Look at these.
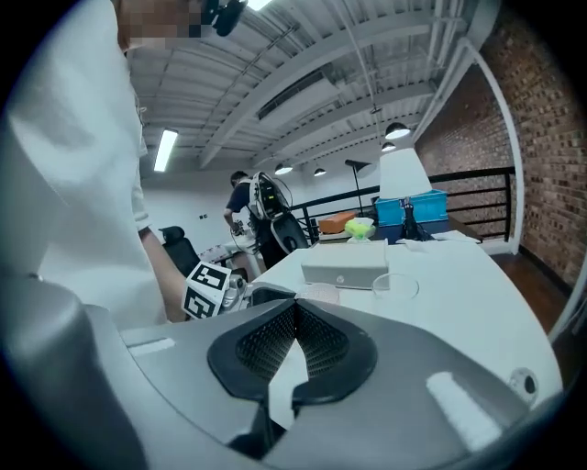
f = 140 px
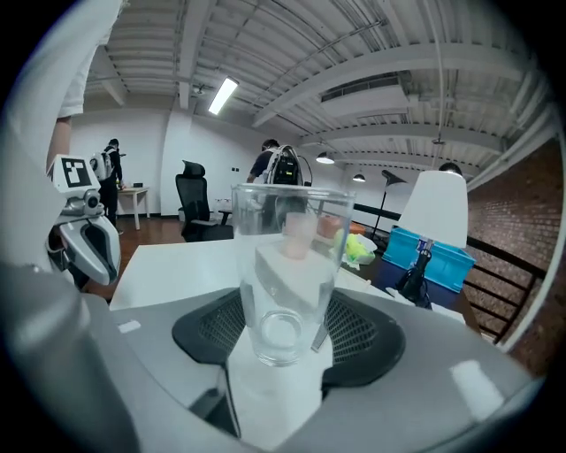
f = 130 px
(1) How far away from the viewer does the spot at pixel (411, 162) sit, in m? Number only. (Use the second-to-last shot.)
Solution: 0.4
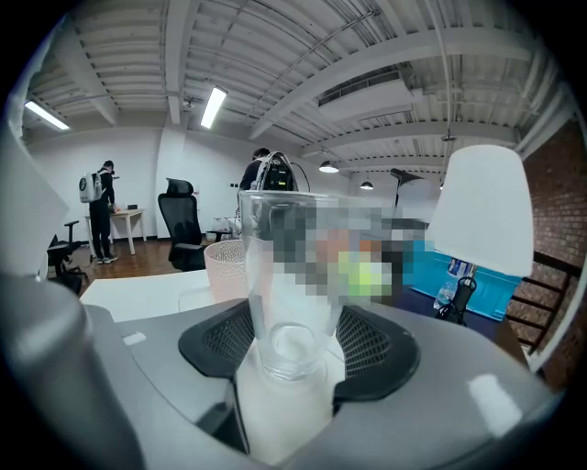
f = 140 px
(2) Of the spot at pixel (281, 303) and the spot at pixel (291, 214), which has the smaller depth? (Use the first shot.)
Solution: spot at pixel (281, 303)
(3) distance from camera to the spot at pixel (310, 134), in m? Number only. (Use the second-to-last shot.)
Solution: 4.1
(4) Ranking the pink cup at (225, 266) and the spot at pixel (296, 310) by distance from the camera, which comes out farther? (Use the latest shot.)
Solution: pink cup at (225, 266)
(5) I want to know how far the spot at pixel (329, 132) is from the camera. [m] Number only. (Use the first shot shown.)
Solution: 4.0
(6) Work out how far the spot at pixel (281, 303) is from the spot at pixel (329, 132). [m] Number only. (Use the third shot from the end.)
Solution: 5.2
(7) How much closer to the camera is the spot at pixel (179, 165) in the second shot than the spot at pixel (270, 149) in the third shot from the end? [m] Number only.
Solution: 1.4
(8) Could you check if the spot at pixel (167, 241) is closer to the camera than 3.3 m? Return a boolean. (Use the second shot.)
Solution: True
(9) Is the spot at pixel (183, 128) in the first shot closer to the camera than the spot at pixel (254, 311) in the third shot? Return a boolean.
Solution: False
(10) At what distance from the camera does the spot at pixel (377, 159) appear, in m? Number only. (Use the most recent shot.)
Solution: 4.2
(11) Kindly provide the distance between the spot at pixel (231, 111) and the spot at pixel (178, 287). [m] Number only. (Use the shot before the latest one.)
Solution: 4.4
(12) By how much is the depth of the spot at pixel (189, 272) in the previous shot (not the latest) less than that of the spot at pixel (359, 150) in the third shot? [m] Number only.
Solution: 3.7
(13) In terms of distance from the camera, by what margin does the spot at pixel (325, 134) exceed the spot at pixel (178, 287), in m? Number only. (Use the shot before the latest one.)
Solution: 3.5
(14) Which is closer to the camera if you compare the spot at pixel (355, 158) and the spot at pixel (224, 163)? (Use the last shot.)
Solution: spot at pixel (224, 163)
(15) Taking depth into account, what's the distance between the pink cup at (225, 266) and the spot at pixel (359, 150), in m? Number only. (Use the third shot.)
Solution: 5.2
